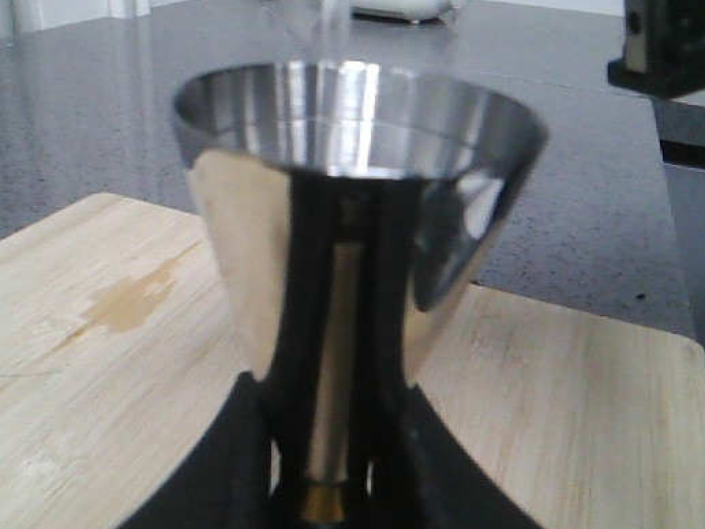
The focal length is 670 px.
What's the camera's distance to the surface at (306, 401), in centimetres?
8.4 cm
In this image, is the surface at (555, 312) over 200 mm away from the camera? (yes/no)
Yes
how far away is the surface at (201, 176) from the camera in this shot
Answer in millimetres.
81 mm
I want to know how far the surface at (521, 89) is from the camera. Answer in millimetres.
650 mm
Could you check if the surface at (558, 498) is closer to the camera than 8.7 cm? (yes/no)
No
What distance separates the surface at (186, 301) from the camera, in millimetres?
253 mm
